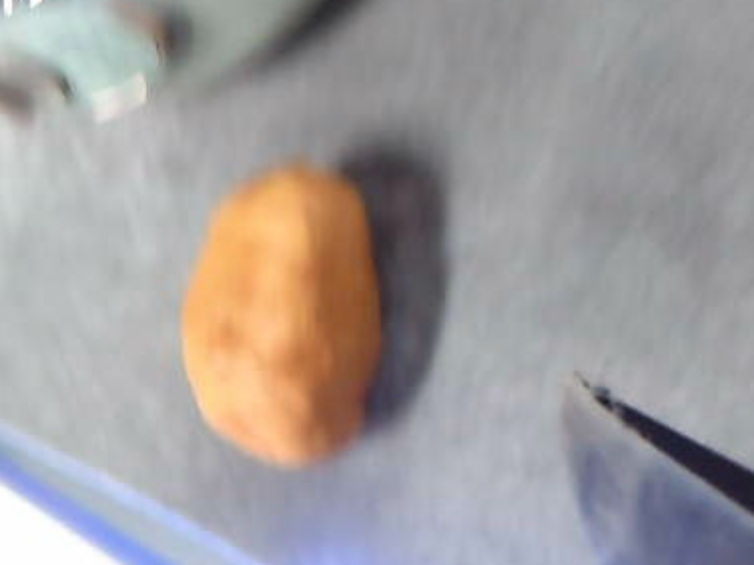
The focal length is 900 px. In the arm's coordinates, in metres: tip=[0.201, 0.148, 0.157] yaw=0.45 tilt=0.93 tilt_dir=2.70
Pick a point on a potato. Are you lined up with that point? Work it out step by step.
Potato: at (281, 315)
Spot straight below the gripper: (626, 452)
Gap right in the image ≈ -0.078 m
Gap up in the image ≈ 0.038 m
Image right, in the arm's axes = (cos(yaw), sin(yaw)) = (cos(0.45), sin(0.45)) = (0.900, 0.435)
Image up, in the arm's axes = (-sin(yaw), cos(yaw)) = (-0.435, 0.900)
Move = gap right × image right + gap up × image up = -0.078 × (0.900, 0.435) + 0.038 × (-0.435, 0.900) = (-0.087, 0.000) m
Target = tip + move = (0.201, 0.148) + (-0.087, 0.000) = (0.114, 0.148) m
Distance to move = √((-0.087)² + 0.000²) = 0.087 m
Lined up (within 0.02 m)? 0.087 ≥ 0.02, so no
